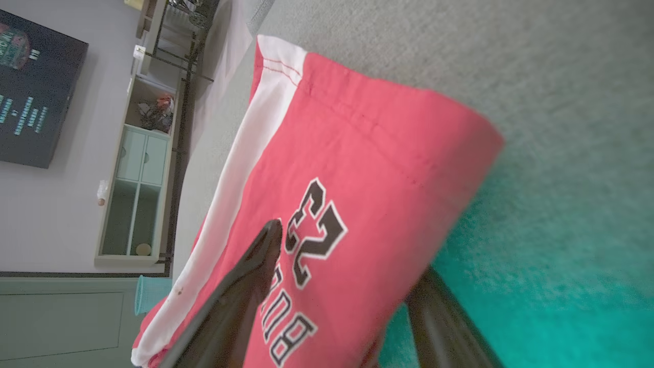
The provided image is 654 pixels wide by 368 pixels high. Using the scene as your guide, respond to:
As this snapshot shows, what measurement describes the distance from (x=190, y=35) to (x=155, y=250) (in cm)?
240.9

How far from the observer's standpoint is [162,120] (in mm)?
2233

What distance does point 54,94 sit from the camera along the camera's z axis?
1.848 meters

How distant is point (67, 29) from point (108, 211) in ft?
5.852

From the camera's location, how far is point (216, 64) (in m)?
1.913

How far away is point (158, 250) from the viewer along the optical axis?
1.825 meters

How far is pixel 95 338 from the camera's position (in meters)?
2.247

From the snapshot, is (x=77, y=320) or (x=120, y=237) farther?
(x=77, y=320)

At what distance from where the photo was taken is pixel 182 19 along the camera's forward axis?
2.653 m

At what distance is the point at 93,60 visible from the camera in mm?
2124

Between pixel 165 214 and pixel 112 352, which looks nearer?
pixel 165 214

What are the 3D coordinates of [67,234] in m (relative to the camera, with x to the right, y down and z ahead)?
(-1.849, 0.214, 1.715)

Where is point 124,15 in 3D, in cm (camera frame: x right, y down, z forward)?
(-204.0, -191.1, 240.9)

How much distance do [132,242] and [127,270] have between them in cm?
24.7

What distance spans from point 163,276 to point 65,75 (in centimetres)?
182.3

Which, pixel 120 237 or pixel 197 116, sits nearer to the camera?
pixel 120 237

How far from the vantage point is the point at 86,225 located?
180.0cm

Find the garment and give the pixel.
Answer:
(367, 169)
